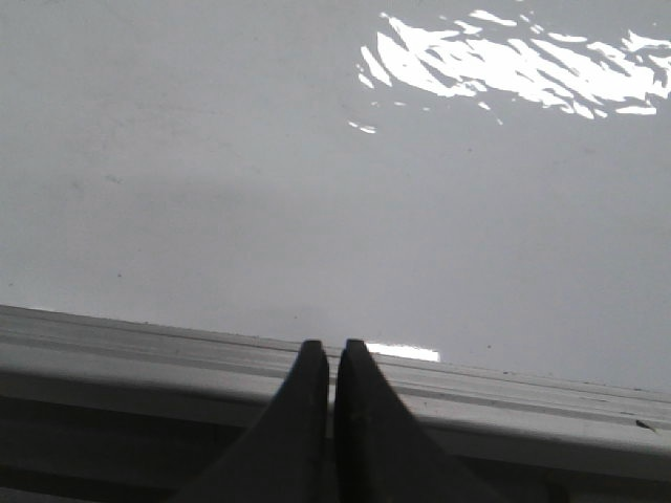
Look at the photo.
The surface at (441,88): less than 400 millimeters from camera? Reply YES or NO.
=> YES
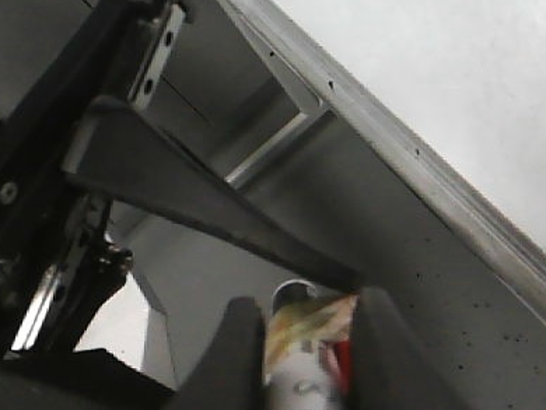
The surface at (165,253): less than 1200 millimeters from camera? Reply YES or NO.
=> NO
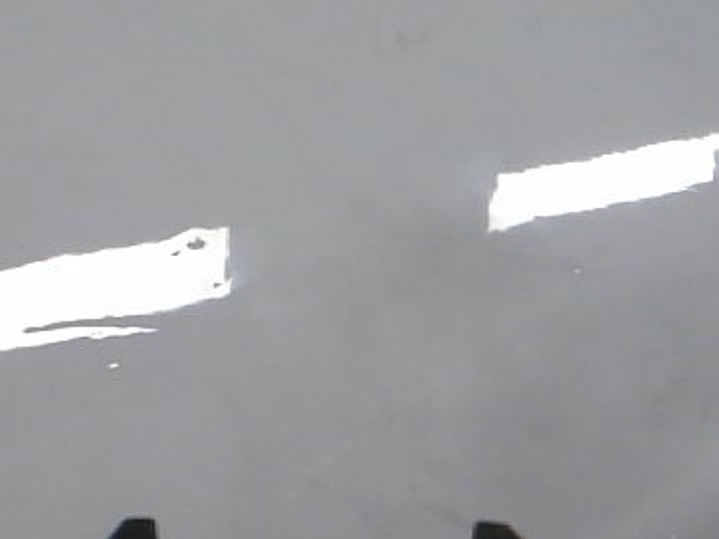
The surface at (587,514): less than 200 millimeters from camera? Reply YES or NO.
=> NO
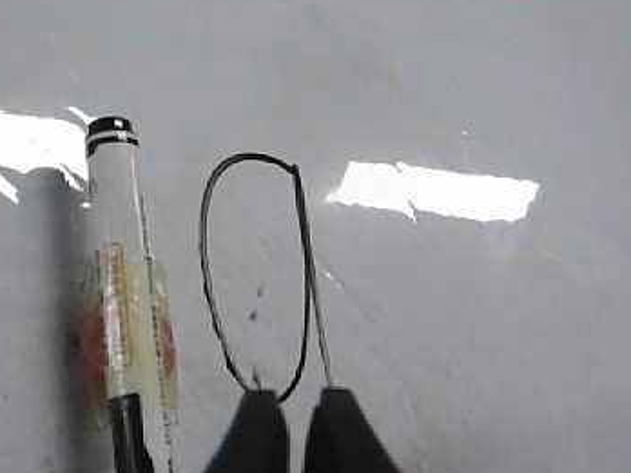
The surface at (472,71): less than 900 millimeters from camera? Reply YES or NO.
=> YES
